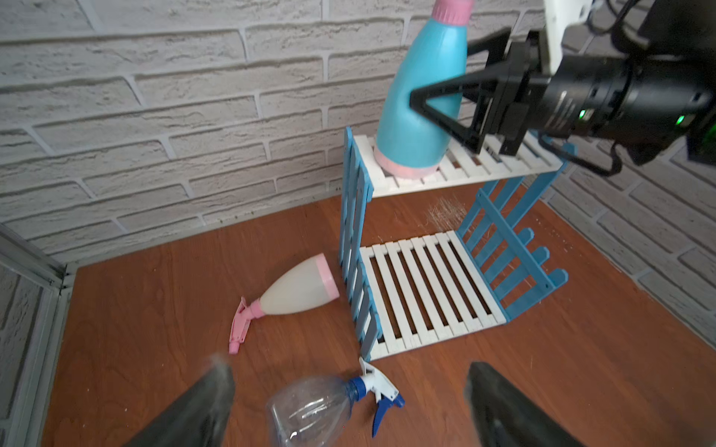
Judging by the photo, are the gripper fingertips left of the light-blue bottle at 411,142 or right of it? left
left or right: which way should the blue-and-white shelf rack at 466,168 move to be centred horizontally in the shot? left
